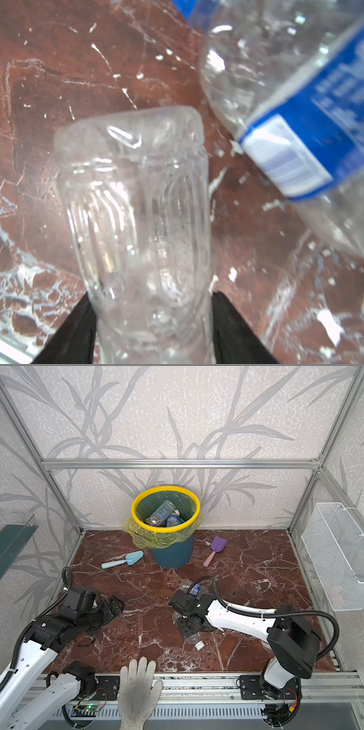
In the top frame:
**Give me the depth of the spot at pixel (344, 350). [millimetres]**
About 159 millimetres from the camera.

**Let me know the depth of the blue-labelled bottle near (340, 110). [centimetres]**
8.6 centimetres from the camera.

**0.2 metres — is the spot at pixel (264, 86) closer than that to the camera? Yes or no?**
Yes.

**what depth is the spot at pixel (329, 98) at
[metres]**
I'd say 0.088 metres.

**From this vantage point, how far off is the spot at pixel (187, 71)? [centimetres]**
The spot at pixel (187, 71) sits about 12.2 centimetres away.

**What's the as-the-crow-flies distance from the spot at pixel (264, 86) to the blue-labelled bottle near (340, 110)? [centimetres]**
That's roughly 2.9 centimetres.

